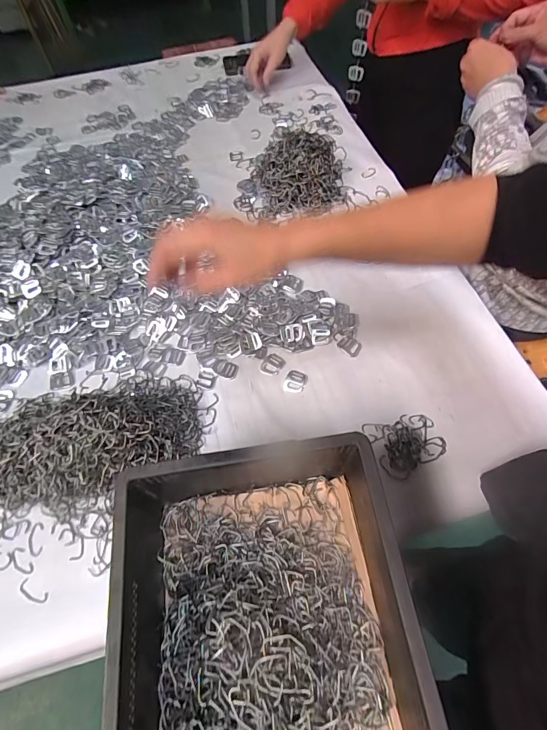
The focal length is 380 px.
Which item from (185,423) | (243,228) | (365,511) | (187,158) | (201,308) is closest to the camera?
(243,228)

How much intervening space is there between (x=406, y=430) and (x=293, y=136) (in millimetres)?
526

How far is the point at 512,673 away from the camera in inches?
12.36

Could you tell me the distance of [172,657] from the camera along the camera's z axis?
14.13 inches

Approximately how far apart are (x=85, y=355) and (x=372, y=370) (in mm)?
416

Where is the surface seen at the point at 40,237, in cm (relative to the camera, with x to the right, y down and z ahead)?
(-37.1, -20.3, 60.4)

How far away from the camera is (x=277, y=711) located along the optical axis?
1.083 ft

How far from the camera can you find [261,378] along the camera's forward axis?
54.3 cm

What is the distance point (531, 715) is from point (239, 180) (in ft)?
2.68

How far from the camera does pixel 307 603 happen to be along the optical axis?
382 millimetres

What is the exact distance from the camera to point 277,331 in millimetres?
560

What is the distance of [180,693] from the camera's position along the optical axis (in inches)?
13.66

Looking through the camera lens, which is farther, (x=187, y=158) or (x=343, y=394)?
(x=187, y=158)

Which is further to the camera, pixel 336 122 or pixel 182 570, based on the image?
pixel 336 122

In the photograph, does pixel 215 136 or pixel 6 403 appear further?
pixel 215 136

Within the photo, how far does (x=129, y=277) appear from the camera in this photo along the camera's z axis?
61.7 centimetres

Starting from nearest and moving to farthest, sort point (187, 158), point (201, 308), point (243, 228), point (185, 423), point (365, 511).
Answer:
point (243, 228), point (365, 511), point (185, 423), point (201, 308), point (187, 158)

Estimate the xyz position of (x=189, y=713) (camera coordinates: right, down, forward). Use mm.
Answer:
(-75, 309, 338)

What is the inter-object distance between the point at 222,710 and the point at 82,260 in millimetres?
607

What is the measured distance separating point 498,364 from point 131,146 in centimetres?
82.2

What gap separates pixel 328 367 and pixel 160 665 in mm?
384

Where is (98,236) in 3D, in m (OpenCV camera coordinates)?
(-0.292, -0.215, 0.634)

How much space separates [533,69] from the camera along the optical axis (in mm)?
630
